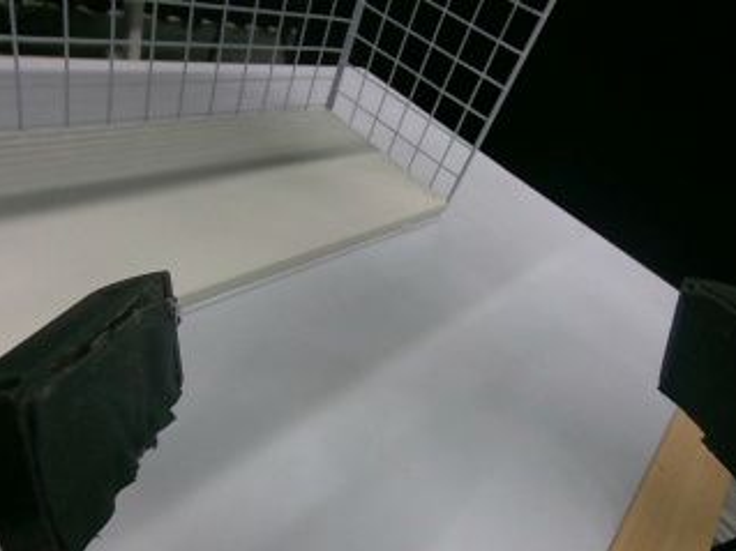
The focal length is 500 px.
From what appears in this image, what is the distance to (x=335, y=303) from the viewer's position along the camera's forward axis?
304mm

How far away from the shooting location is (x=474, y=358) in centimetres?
31.0

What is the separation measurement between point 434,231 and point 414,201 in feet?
0.097

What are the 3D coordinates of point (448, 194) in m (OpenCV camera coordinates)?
(0.069, -0.068, 0.424)

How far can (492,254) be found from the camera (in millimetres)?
412

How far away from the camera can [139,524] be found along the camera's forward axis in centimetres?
18.1

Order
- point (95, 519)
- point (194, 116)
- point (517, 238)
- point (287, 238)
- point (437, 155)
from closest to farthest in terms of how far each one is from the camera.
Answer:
1. point (95, 519)
2. point (287, 238)
3. point (194, 116)
4. point (517, 238)
5. point (437, 155)

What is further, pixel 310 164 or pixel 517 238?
pixel 517 238

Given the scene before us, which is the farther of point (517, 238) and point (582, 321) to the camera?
point (517, 238)

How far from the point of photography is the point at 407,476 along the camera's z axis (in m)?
0.234

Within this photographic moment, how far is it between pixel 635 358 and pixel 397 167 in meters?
0.244

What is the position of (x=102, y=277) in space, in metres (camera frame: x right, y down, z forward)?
(-0.127, 0.001, 0.241)

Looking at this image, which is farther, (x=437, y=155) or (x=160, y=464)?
(x=437, y=155)

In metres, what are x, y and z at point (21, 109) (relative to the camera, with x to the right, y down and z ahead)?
(-0.206, -0.099, 0.299)

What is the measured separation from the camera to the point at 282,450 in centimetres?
22.2

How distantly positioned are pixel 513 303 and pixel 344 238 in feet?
0.448

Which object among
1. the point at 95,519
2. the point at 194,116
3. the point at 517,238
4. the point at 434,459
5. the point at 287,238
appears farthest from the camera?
the point at 517,238

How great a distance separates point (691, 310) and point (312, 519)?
0.564 ft

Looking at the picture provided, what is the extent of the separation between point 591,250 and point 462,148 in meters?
0.179

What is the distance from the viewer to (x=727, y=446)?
0.077 meters

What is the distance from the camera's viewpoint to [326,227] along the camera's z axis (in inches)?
13.22

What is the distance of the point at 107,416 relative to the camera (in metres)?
0.069

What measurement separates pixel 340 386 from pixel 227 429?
62 millimetres
